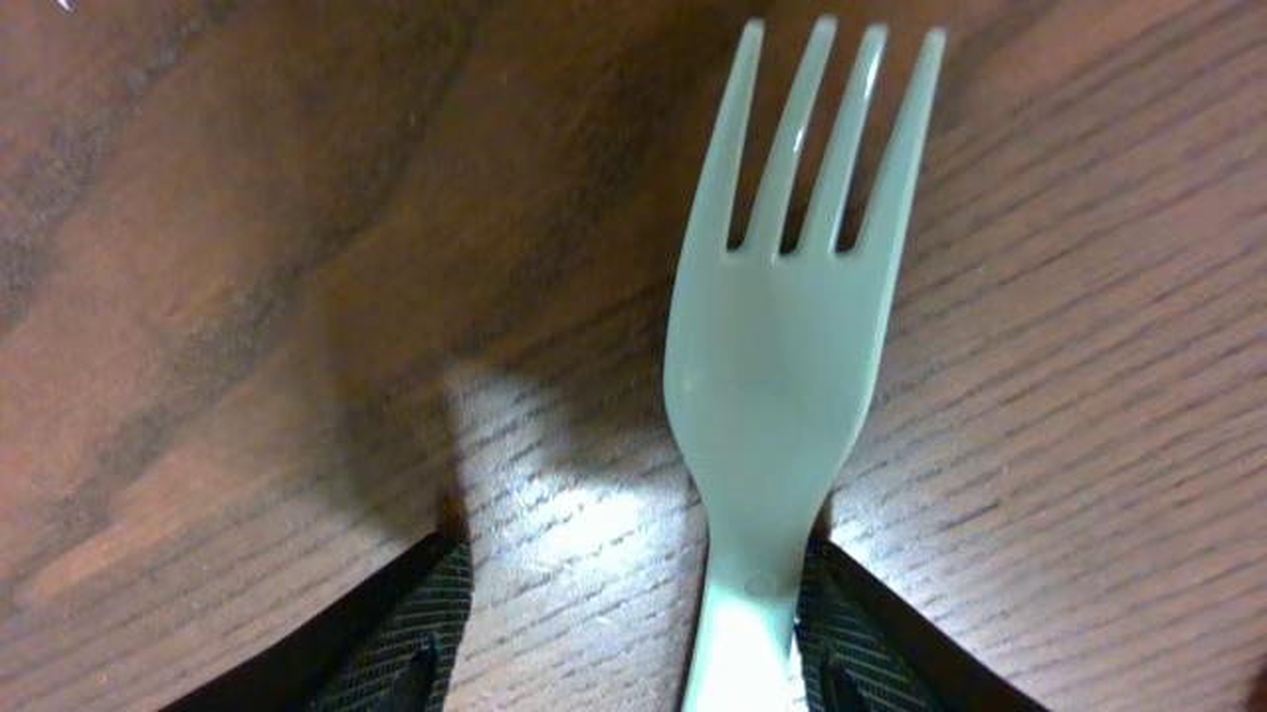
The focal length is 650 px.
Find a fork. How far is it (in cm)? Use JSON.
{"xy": [780, 315], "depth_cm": 7.4}
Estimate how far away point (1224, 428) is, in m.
0.084
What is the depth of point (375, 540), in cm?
9.5
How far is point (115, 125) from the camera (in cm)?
7.2
